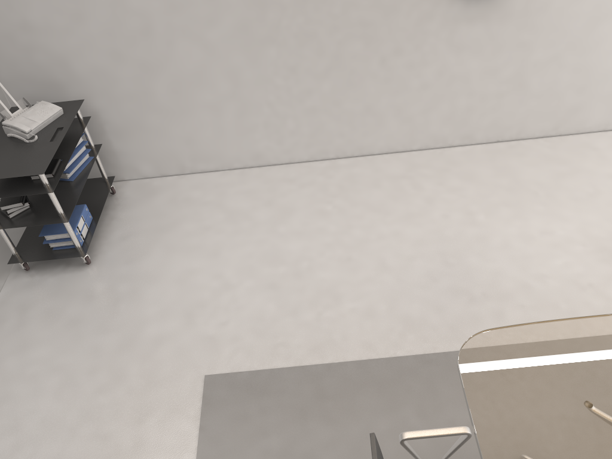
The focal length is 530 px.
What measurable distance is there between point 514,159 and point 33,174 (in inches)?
143

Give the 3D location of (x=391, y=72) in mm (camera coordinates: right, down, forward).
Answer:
(669, -1233, 4165)

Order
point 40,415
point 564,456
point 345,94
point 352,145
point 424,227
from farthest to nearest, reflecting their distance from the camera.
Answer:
point 352,145, point 345,94, point 424,227, point 40,415, point 564,456

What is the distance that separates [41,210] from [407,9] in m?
2.97

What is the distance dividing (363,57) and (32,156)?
2464 mm

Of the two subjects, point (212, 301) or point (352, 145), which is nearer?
point (212, 301)

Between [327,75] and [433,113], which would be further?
[433,113]

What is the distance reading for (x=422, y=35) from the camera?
157 inches

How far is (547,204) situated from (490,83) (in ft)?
3.54

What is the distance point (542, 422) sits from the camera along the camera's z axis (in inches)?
77.9

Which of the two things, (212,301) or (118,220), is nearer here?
(212,301)

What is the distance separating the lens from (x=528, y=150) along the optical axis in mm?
4516

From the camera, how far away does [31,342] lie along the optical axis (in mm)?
3411

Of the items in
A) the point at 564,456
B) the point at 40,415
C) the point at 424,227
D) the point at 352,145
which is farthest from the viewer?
the point at 352,145

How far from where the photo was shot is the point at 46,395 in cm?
310

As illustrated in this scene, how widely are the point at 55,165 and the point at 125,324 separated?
1.18 m

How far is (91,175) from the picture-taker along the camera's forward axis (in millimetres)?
4649

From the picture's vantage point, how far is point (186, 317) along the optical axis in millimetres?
3457

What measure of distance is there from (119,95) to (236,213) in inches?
51.3

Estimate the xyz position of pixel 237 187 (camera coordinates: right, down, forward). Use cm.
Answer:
(-58, -36, 448)

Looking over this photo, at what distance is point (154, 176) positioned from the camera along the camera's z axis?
15.4 feet

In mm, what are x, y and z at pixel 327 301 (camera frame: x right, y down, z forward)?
(142, 470, 3455)

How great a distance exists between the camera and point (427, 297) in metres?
3.41
